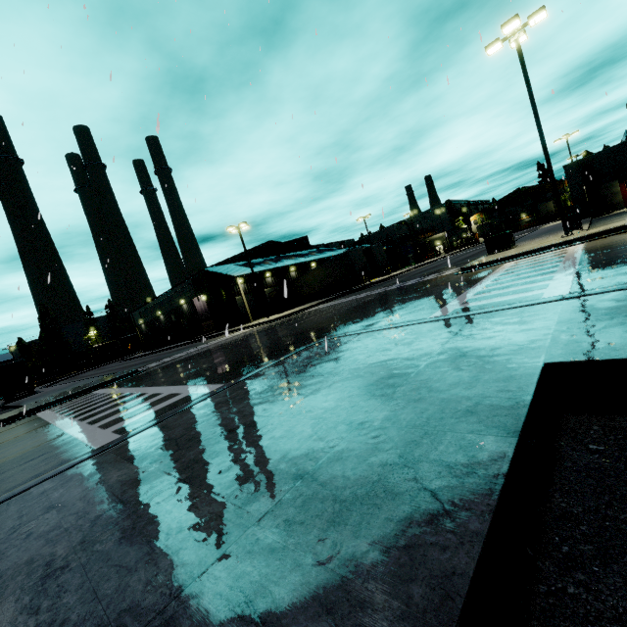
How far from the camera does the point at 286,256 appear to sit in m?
46.8

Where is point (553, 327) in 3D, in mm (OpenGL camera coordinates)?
(2820, -167, -3691)

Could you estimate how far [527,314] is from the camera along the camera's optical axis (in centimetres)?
452

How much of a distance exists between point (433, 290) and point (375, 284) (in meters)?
24.0

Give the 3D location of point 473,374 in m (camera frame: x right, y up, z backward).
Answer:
(1.59, -0.61, -3.11)

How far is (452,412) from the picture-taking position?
2.53 metres

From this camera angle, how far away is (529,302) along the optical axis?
16.7 ft

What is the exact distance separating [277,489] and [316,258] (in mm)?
43385

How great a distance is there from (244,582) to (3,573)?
215 cm

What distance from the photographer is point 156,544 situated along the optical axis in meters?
2.08

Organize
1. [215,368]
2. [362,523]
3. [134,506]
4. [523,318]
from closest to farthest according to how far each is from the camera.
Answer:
[362,523]
[134,506]
[523,318]
[215,368]

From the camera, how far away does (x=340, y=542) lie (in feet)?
5.32

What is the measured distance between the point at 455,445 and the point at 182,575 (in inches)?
71.1

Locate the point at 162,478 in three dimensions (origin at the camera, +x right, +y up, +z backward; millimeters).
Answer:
(-1465, -1598, -3035)

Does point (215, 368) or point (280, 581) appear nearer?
point (280, 581)

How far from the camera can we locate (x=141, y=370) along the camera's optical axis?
786 inches

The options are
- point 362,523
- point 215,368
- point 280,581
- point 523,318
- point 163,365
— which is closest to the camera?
point 280,581

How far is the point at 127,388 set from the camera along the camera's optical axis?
13555 mm

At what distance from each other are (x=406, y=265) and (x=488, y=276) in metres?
63.2

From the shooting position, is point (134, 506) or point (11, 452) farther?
point (11, 452)

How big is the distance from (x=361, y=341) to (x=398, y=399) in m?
3.28

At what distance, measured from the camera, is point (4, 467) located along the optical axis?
260 inches

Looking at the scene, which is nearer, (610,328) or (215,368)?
(610,328)
